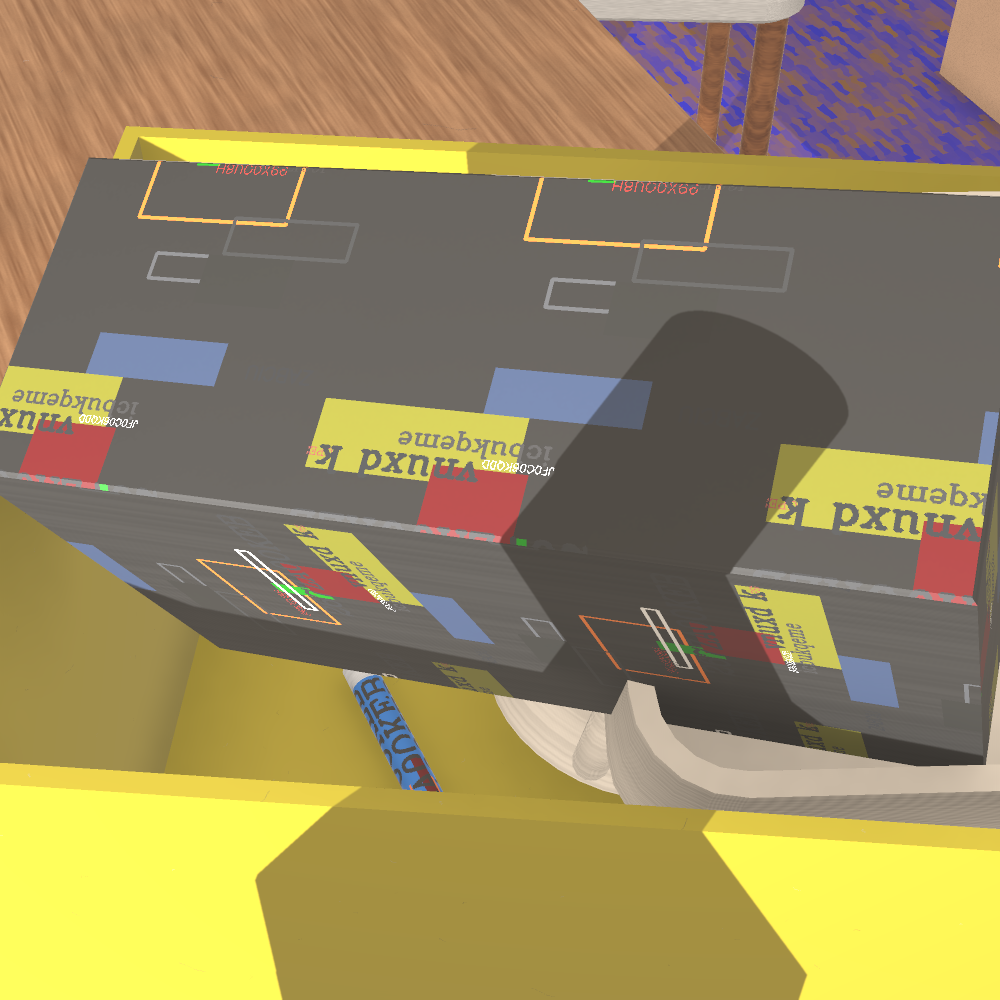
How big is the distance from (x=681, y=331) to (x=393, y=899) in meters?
0.12

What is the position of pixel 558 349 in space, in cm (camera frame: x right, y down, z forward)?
(0.9, -2.4, 24.9)

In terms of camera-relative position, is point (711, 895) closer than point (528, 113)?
Yes

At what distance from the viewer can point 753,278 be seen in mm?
244

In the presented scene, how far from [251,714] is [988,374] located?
309 millimetres

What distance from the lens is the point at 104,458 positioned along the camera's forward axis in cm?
26.7

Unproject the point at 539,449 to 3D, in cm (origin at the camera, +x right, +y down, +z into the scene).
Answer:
(0.6, -0.8, 24.3)

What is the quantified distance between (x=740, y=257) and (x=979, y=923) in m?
0.13

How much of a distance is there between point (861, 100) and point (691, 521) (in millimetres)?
1999

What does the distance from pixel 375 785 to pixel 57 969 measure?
0.15 metres

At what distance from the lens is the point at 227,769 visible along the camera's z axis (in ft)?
1.54

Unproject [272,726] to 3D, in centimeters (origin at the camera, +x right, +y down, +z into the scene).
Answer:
(-7.1, 7.0, 48.0)

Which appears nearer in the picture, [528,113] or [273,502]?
[273,502]

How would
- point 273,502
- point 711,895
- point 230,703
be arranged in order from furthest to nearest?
point 230,703 > point 711,895 > point 273,502

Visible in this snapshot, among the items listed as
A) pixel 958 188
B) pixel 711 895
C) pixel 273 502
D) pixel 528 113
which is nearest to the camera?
pixel 273 502

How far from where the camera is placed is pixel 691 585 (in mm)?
236

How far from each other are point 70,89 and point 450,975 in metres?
0.54

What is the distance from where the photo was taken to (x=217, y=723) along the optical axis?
1.578ft

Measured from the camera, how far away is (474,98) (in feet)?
2.37

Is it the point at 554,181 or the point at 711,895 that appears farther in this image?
the point at 711,895

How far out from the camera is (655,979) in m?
0.31

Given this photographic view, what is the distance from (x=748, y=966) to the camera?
0.30 m

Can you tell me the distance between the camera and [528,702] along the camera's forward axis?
43.4 centimetres
